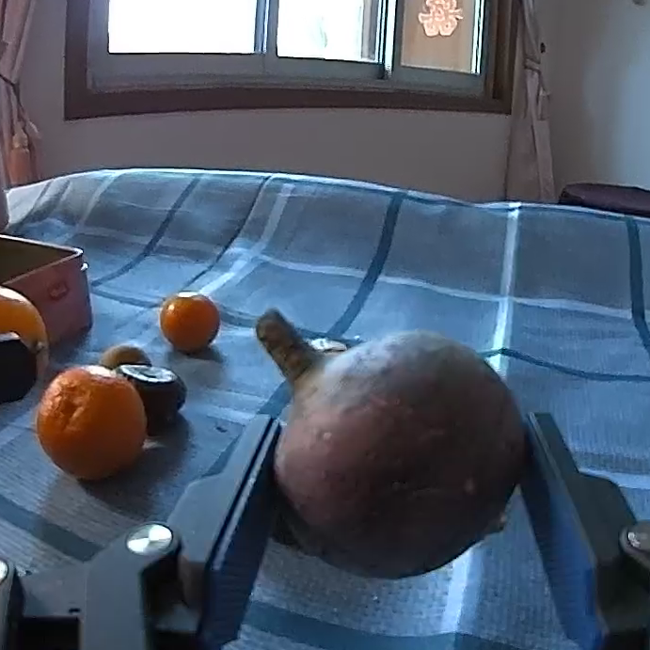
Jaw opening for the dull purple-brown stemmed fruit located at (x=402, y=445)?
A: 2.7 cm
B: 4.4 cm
B
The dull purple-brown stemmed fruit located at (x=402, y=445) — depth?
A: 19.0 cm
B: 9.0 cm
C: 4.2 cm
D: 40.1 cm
B
